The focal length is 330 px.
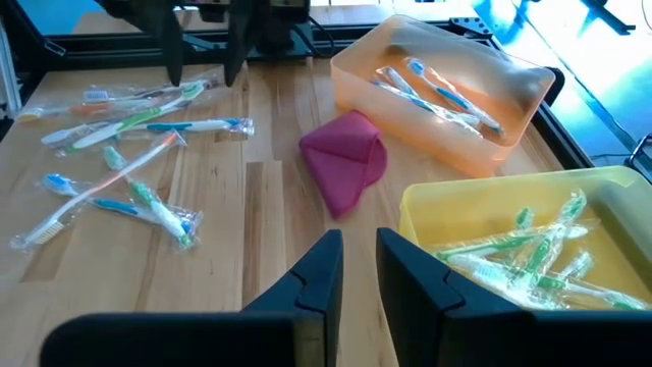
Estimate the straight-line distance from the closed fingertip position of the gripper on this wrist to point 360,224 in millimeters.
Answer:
259

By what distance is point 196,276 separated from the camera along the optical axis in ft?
1.063

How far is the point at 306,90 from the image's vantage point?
50.4 cm

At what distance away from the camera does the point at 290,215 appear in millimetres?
369

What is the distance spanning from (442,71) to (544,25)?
259.1cm

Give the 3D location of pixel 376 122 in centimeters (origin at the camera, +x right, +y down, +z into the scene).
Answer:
(6.1, -8.2, 45.6)

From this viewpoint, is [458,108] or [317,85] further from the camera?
[317,85]

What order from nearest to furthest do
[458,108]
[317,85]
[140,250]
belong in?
[140,250] → [458,108] → [317,85]

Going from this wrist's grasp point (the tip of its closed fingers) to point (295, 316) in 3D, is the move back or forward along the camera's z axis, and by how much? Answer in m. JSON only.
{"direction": "back", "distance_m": 0.074}

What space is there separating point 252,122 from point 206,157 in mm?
79

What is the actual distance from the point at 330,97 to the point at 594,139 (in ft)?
6.017

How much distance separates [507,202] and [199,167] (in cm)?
36.0

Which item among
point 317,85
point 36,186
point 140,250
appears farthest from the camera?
point 317,85

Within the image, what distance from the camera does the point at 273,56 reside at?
533mm

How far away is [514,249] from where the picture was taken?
327 millimetres

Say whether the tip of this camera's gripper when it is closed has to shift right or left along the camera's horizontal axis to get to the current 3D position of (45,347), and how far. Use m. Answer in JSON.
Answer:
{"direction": "left", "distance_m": 0.041}

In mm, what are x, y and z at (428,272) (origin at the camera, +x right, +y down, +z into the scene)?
(21, 20, 72)

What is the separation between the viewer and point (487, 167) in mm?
388

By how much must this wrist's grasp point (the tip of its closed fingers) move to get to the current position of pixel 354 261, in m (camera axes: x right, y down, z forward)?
(0.012, 0.063, 0.230)

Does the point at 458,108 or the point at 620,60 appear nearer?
the point at 458,108

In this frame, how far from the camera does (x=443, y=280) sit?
68 mm

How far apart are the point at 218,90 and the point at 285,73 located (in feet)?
0.354

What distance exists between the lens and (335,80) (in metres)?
0.449

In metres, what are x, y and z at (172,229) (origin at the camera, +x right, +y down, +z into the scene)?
(-0.169, 0.050, 0.345)

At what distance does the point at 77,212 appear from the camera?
363mm

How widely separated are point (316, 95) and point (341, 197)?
0.649 feet

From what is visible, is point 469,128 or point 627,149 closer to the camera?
point 469,128
